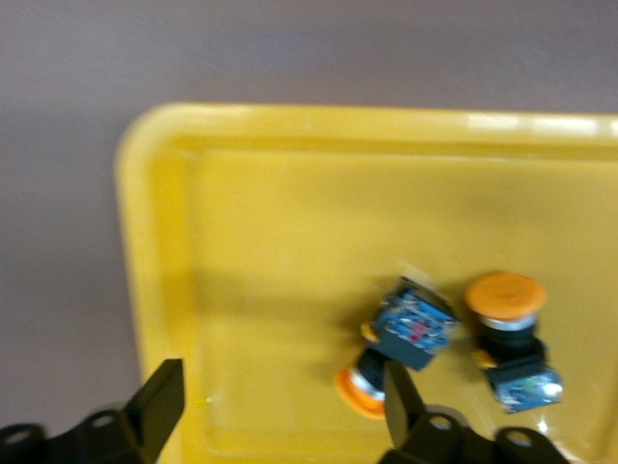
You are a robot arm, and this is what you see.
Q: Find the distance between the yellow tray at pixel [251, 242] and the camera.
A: 23.2 centimetres
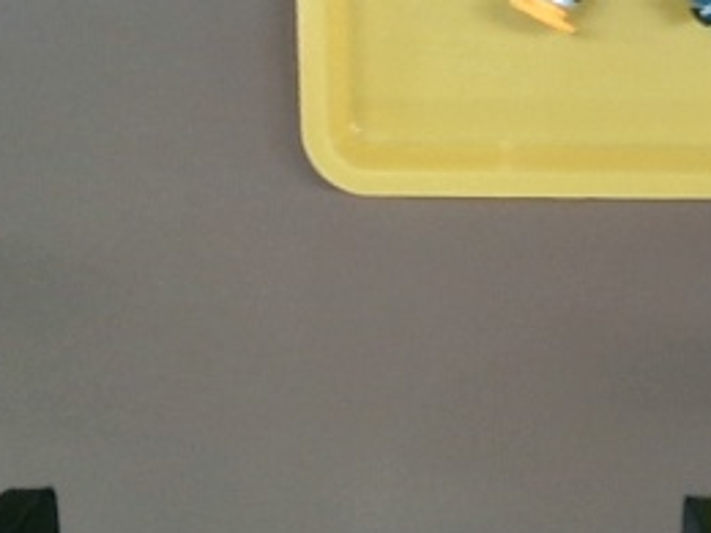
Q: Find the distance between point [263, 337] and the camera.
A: 64.8 centimetres
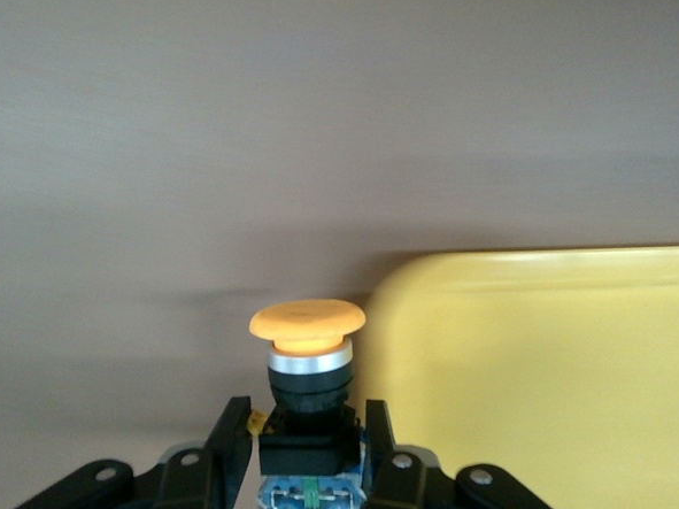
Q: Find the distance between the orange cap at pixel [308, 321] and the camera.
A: 14.4 centimetres
